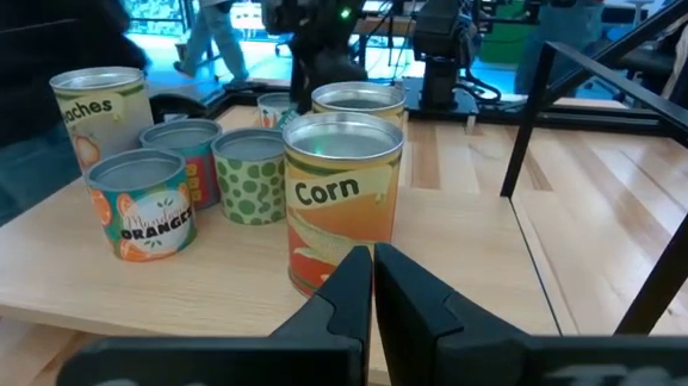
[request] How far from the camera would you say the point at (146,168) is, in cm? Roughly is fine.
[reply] about 27 cm
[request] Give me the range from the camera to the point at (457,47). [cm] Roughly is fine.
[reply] about 59 cm
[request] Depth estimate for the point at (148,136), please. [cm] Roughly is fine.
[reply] about 31 cm
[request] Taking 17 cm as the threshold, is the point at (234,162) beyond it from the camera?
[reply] yes
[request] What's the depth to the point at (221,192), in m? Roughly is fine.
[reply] about 0.30 m
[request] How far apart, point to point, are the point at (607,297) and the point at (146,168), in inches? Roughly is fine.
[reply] about 15 in
